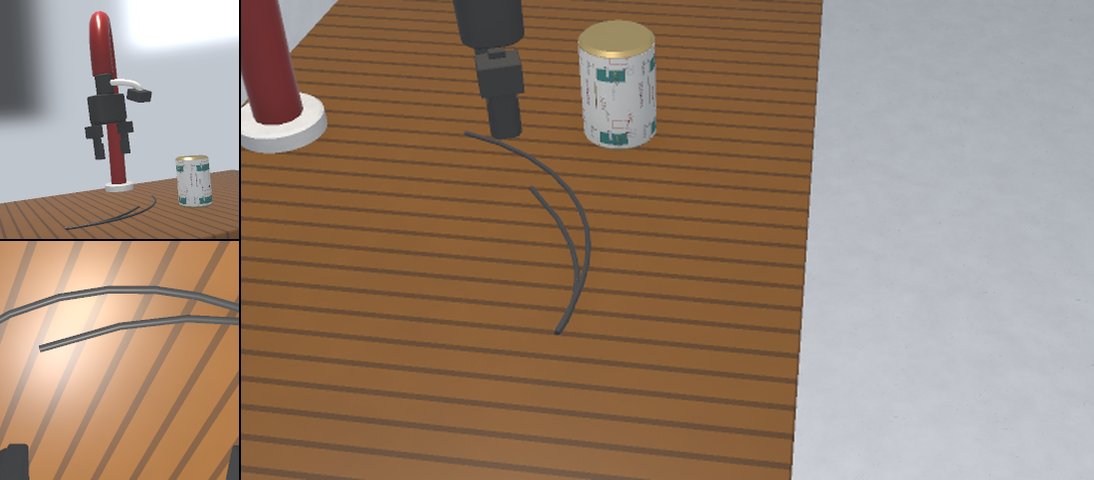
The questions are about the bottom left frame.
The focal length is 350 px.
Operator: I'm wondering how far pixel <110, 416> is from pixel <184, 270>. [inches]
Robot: My estimate is 4.3 inches.
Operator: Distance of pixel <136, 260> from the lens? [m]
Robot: Around 0.236 meters.
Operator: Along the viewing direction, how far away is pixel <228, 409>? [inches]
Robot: The depth is 10.5 inches.
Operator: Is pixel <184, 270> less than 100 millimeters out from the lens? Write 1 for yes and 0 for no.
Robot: 0
